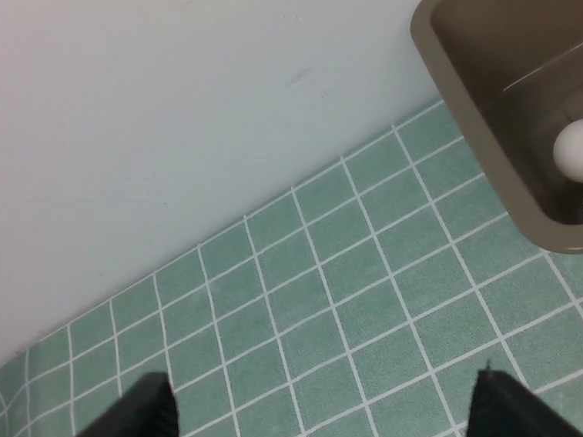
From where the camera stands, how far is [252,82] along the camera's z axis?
485 mm

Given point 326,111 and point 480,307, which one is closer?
point 480,307

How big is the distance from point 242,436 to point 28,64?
280 mm

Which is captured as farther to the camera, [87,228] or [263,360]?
[87,228]

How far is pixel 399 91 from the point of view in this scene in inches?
20.77

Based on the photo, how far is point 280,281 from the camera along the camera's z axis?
53.4 cm

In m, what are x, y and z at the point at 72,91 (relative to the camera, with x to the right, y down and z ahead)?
(-0.141, -0.081, 0.454)

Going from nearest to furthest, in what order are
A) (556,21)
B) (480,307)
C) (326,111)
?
(480,307), (556,21), (326,111)

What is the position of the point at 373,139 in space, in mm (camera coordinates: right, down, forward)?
(65, -63, 558)

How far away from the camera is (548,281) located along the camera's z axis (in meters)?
0.426

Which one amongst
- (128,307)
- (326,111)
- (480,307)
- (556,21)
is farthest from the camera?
(128,307)

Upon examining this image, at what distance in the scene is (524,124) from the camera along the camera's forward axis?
49.5cm

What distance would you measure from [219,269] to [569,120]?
0.949 feet

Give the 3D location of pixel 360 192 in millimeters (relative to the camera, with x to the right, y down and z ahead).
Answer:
(54, -20, 538)

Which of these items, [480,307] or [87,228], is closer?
[480,307]

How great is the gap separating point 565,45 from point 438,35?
0.099 metres

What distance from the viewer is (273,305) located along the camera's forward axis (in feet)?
1.723

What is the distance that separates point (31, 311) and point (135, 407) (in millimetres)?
553

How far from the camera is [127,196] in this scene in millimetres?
536

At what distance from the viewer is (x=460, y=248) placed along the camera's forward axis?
1.539ft

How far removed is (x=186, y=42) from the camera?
44.9cm

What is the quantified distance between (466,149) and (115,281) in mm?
317

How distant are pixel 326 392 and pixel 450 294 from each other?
10.6 cm
